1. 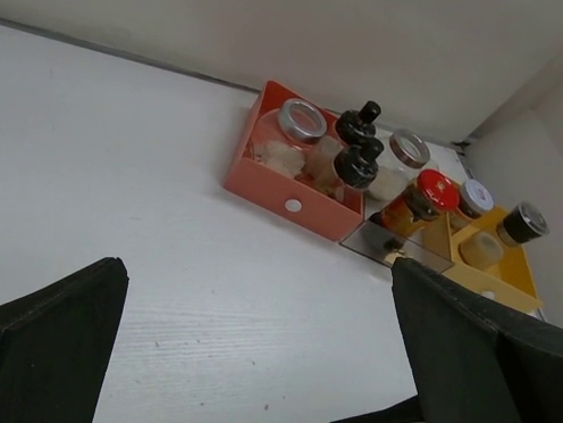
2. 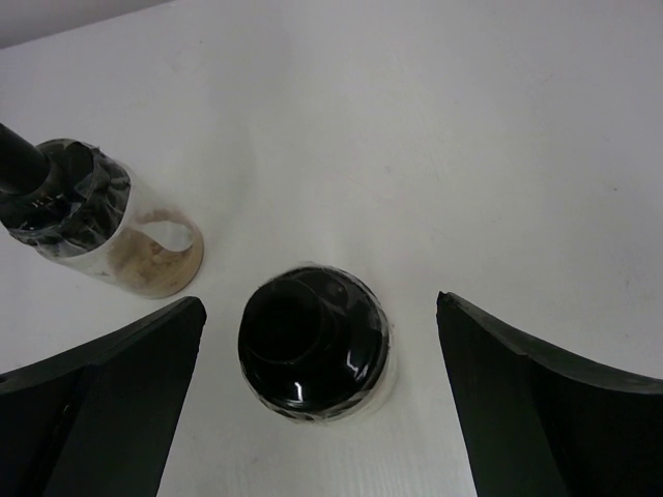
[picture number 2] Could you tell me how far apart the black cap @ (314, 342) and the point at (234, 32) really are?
Around 34.7 cm
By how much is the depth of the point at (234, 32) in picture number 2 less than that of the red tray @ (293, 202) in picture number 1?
21.8 cm
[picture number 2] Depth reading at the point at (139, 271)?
Around 24.1 cm
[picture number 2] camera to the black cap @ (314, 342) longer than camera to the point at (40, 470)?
Yep
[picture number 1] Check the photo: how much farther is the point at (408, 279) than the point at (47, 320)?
Around 3.6 cm
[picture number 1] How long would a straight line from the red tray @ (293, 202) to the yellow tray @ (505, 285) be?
Around 35.1 cm
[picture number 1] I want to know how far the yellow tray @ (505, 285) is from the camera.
Around 66.4 cm
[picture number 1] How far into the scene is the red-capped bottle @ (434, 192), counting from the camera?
Around 58.0 cm
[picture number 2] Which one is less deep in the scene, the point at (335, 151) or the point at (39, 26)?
The point at (335, 151)
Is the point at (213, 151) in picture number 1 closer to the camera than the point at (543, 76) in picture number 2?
Nope
